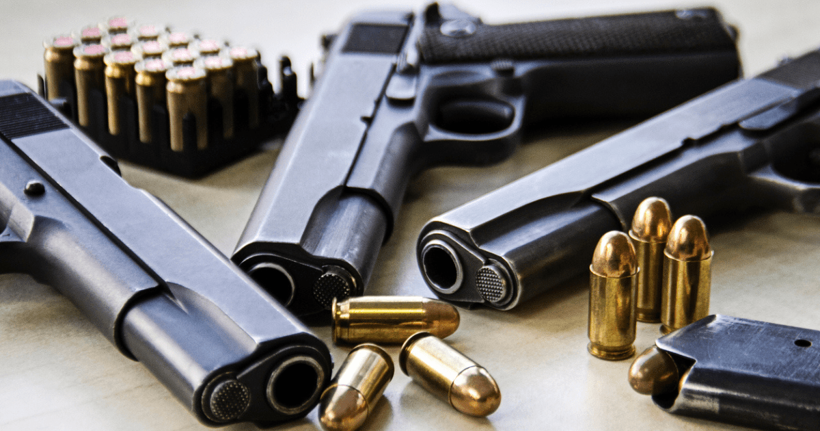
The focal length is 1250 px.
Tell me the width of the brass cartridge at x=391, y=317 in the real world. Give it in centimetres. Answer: 1.2cm.
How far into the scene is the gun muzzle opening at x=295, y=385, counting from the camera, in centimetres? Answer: 28.8cm.
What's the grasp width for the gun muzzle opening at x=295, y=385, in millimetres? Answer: 15mm.
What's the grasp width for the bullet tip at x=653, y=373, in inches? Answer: 0.4in.
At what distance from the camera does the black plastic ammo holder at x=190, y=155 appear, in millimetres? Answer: 405mm.
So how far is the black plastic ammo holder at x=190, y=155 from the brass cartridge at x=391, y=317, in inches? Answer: 4.7in.
